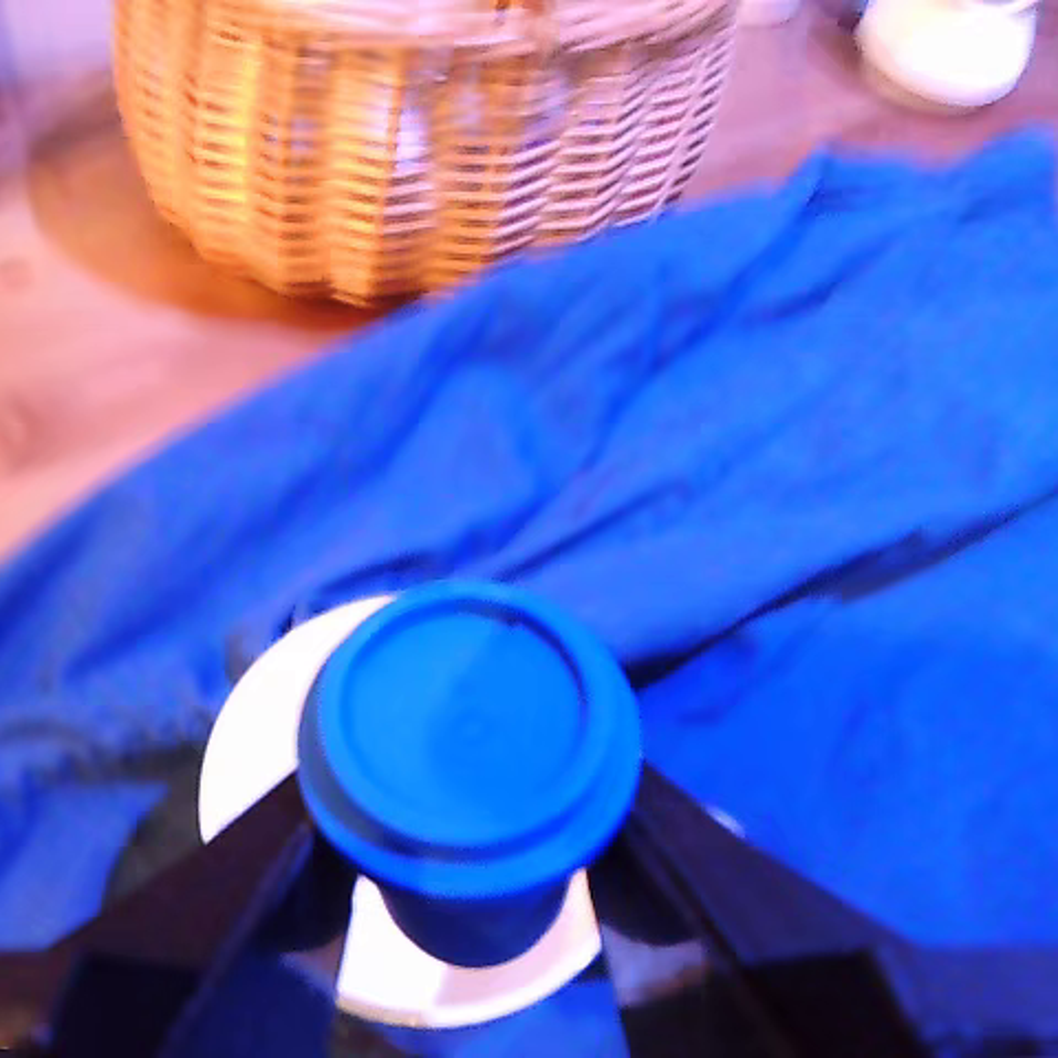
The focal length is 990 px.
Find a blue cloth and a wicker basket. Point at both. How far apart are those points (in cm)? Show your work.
Blue cloth: at (794, 430), depth ≈ 30.5 cm
Wicker basket: at (342, 148), depth ≈ 30.3 cm
Gap across the image ≈ 16.2 cm
Depth gap = 30.5 − 30.3 = 0.2 cm
Total distance = √(gap across the image² + depth gap²) = √(16.2² + 0.2²) = 16.2 cm
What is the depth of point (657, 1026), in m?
0.09
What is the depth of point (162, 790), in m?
0.25
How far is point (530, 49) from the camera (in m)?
0.28
